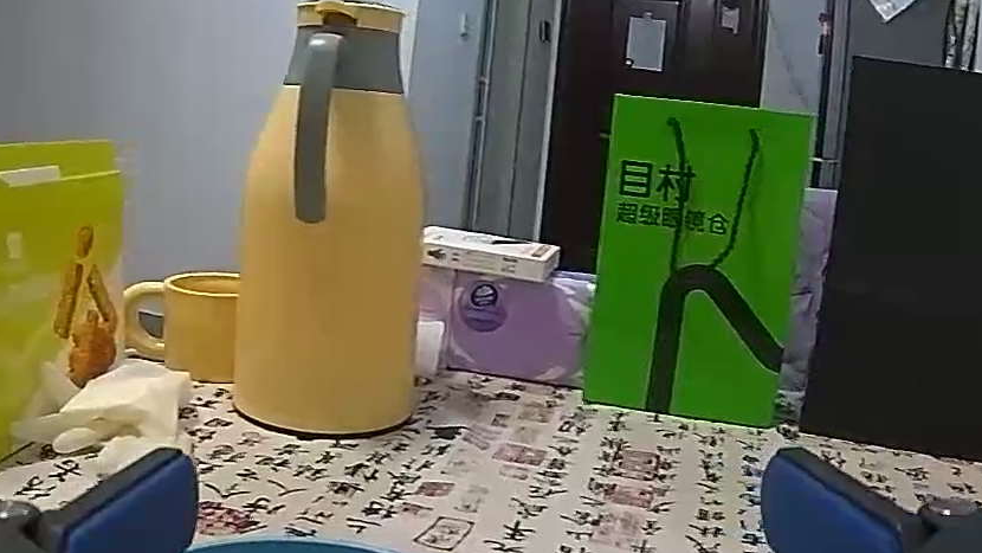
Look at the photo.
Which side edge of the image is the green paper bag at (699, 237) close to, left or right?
right
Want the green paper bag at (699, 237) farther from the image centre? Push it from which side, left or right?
left
